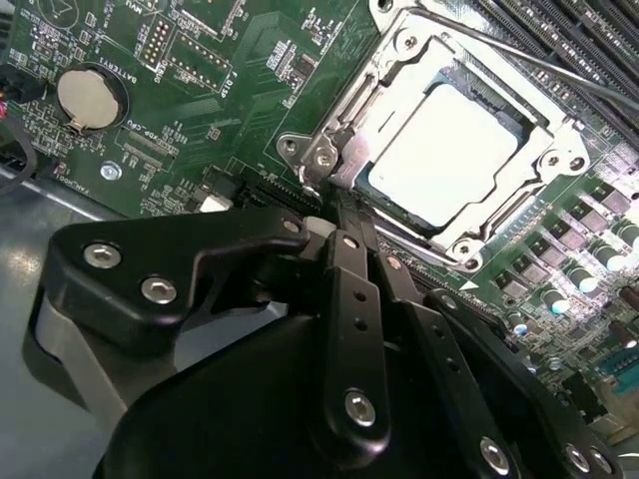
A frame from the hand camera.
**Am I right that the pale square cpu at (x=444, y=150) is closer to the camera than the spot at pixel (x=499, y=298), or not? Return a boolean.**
True

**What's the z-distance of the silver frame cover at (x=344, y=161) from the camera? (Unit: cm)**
Approximately 14.2 cm.

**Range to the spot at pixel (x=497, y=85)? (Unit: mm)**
Approximately 131 mm.

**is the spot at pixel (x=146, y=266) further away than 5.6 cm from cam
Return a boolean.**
True

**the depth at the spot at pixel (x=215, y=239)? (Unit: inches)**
Approximately 3.5 in.

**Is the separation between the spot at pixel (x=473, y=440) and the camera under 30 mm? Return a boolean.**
False

